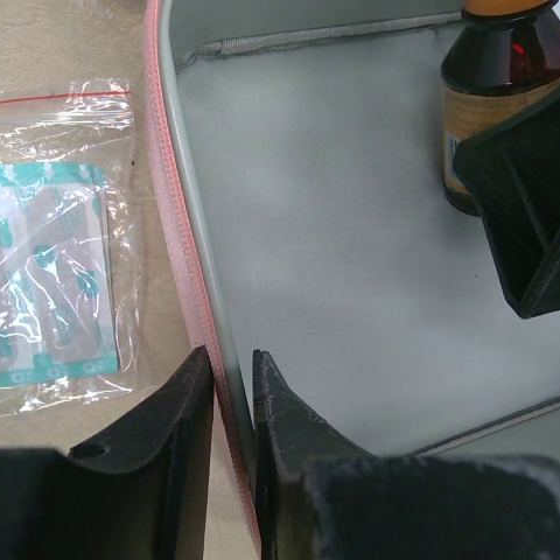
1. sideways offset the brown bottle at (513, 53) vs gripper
Right by 9.7 cm
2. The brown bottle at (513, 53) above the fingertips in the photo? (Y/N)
Y
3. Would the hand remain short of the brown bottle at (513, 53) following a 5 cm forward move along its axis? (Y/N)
Y
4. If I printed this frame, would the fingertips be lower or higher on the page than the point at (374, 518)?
Higher
